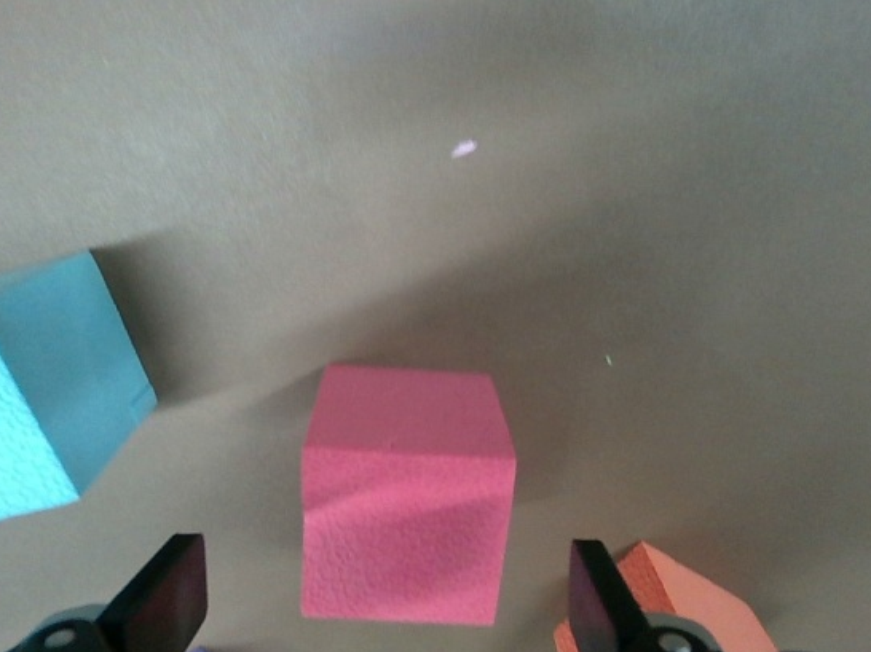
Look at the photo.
1. If you subtract the horizontal image position of the pink block seen at x=407, y=453 from that of the light blue block seen at x=31, y=384, measured from the left edge, is the result positive?
No
2. If a tape measure were stretched from the pink block seen at x=407, y=453 to the light blue block seen at x=31, y=384, which way would it unroll in the image, left or right?
Left
